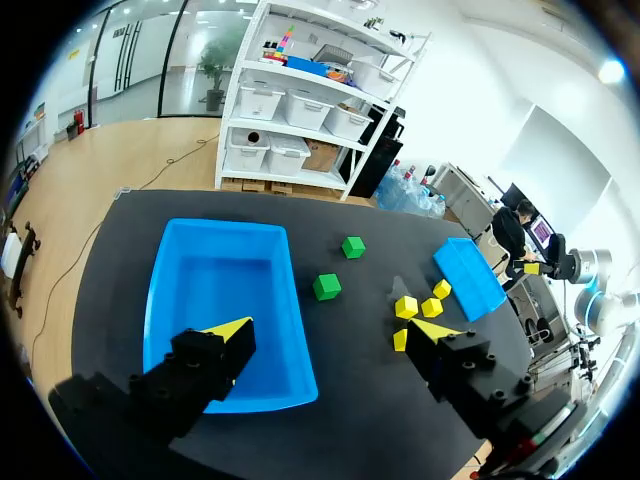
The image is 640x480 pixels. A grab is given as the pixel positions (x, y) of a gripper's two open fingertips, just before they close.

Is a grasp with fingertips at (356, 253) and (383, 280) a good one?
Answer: No

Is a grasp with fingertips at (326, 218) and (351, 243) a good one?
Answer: No

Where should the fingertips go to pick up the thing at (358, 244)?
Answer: [[340, 236], [365, 263]]

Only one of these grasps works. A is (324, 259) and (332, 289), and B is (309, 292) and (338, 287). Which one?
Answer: B

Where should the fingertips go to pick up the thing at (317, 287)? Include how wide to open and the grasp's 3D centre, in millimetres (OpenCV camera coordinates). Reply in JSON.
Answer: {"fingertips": [[307, 277], [342, 301]], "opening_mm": 69, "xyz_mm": [-8, 72, 332]}

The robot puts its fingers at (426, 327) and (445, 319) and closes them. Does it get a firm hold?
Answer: No

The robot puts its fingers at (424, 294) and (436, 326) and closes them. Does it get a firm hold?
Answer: Yes

